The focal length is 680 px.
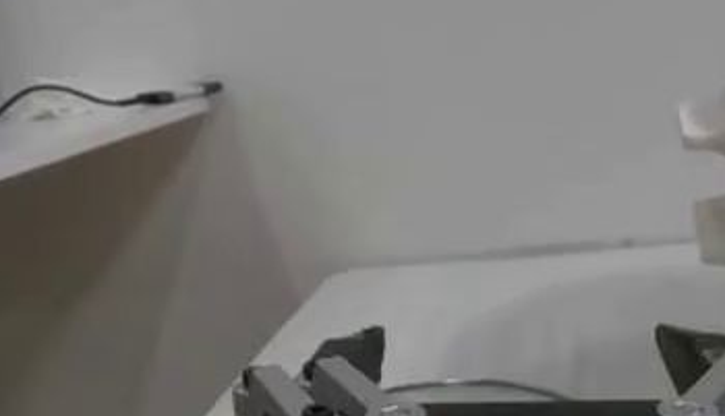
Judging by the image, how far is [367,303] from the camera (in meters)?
0.667

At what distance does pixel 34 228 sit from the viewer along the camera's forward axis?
88.5 cm

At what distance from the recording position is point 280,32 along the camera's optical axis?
2.342 ft

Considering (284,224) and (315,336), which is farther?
(284,224)

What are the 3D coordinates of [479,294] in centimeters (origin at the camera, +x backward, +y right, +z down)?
(-63.0, 11.0, 8.1)

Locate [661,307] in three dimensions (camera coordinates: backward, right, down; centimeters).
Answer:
(-53.3, 24.6, 8.3)

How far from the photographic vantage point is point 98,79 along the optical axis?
2.619 feet

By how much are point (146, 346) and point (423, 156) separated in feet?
1.413

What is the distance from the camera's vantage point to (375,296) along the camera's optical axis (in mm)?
674

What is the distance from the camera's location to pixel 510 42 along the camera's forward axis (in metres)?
0.641

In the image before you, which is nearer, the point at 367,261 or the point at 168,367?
the point at 367,261

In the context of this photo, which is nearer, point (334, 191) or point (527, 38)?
point (527, 38)

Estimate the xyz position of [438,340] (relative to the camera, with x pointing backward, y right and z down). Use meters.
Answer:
(-0.565, 0.064, 0.109)

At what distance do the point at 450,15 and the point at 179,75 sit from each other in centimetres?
30.3

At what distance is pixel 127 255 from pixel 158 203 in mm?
82

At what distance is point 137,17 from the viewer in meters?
0.760

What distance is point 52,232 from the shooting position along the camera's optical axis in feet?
2.881

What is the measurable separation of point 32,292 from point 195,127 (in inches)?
12.61

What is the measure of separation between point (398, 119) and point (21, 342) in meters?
0.578

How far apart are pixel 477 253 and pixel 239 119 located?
29.2cm

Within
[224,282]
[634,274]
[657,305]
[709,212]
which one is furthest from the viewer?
[224,282]

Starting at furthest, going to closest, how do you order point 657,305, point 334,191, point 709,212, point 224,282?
point 224,282, point 334,191, point 657,305, point 709,212

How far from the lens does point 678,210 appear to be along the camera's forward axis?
63.8 cm
